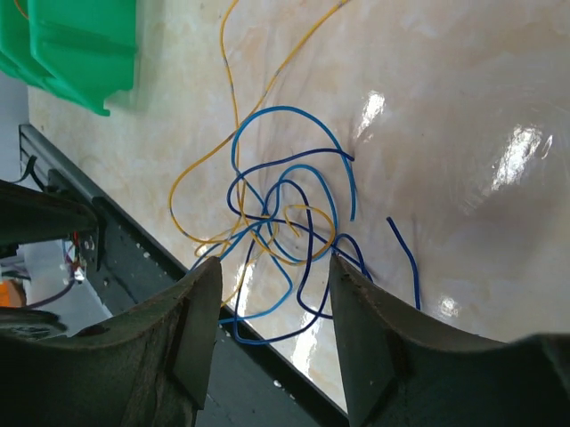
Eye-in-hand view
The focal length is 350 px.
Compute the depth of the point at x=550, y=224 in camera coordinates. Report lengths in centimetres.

12.1 centimetres

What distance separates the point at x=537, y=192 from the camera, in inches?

4.8 inches

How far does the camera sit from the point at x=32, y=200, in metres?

0.162 metres

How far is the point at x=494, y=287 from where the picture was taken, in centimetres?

13.6 centimetres

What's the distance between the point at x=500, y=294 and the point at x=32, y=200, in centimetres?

20.8 centimetres

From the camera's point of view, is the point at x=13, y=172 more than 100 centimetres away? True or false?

false

